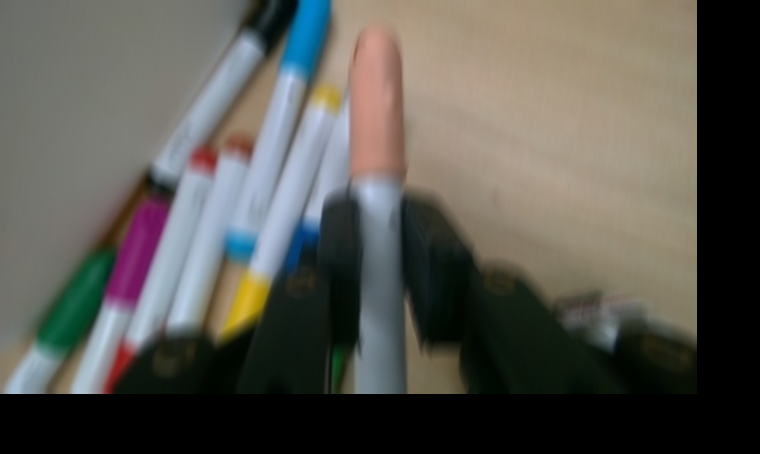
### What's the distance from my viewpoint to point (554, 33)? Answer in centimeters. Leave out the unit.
16.6

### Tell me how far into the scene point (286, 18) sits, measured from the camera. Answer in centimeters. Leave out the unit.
17.9

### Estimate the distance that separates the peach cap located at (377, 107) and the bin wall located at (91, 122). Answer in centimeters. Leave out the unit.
11.0

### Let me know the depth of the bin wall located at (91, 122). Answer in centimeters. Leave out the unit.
13.2

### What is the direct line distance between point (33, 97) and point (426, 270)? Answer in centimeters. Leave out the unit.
13.0

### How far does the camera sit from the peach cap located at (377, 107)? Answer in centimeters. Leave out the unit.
9.5

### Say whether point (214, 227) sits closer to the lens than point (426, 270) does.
no

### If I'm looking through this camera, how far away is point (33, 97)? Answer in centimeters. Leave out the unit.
11.2

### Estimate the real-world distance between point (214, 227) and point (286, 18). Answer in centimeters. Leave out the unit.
10.9

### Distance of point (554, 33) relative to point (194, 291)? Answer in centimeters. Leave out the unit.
19.9

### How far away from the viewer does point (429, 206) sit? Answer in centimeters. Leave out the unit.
9.1

